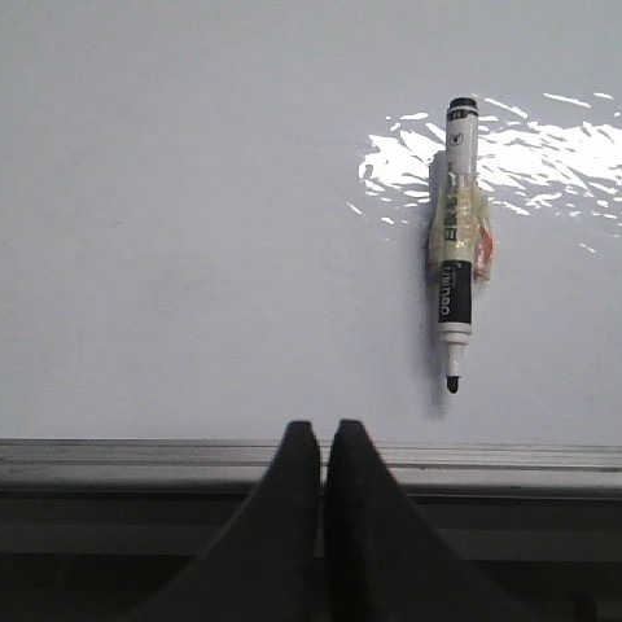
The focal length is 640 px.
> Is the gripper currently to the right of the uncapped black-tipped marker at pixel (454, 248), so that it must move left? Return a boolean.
False
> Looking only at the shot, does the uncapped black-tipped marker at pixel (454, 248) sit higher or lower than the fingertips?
Higher
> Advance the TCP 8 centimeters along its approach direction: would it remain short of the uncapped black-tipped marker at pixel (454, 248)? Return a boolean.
True
